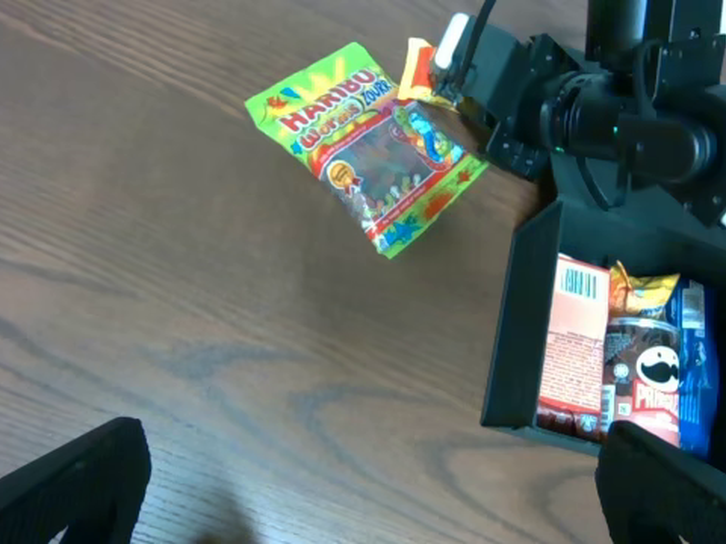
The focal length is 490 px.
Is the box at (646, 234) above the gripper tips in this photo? Yes.
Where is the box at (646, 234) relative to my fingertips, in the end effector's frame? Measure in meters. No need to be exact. Move the gripper 0.23 metres to the right, 0.08 metres down and 0.30 metres forward.
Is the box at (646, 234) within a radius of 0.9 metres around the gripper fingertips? yes
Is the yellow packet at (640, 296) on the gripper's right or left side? Right, as far as I can tell.
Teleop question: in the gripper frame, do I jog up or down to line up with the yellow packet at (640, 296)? Move down.
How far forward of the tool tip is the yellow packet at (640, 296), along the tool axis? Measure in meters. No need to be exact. The yellow packet at (640, 296) is 0.30 metres ahead.
